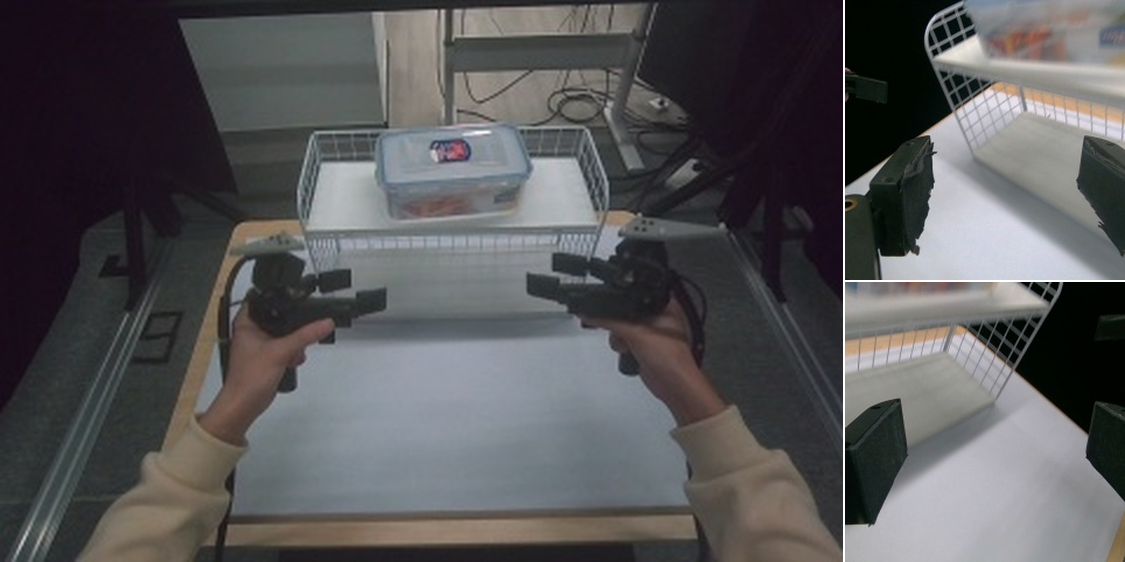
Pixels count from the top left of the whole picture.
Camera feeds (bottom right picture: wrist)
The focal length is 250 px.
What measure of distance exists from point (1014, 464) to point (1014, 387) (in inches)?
8.37

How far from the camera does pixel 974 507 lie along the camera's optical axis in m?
0.331

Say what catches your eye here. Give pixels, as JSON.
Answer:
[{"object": "basket", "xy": [1007, 346]}]

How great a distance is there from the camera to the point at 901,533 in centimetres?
27.4

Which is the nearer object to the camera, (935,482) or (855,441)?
(855,441)

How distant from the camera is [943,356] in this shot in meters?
0.517

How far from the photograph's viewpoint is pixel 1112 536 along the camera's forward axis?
39.6cm

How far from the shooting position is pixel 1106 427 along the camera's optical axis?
0.094m

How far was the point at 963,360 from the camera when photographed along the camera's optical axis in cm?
53.8

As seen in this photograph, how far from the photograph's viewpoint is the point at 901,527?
278 millimetres

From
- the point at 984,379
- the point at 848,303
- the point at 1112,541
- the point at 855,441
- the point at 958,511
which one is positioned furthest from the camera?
the point at 984,379

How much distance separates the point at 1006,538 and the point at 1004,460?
12.1 cm

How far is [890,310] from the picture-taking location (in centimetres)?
18.2

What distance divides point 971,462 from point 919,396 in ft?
0.444

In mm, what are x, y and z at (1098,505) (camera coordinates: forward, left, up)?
(430, -193, -141)

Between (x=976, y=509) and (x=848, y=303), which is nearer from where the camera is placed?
(x=848, y=303)

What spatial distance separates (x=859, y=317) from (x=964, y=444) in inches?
10.26

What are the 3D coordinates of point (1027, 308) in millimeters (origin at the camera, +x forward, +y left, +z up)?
(310, -52, 139)
